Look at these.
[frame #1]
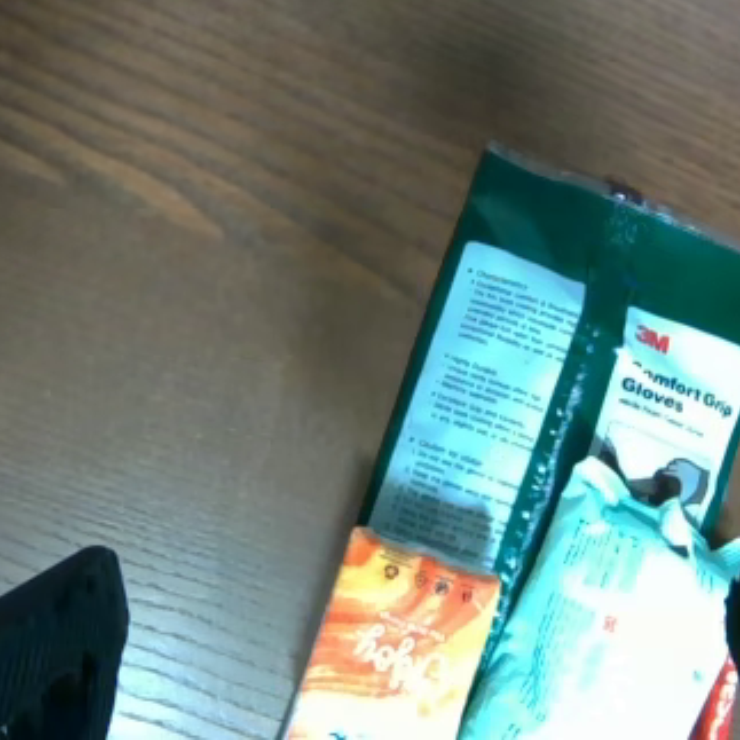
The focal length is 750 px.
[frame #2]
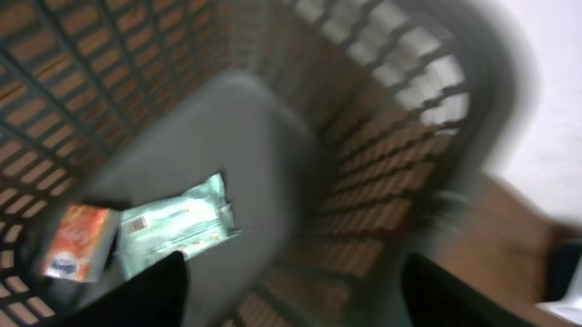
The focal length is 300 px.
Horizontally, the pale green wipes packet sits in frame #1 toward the right.
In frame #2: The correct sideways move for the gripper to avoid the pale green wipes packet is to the right.
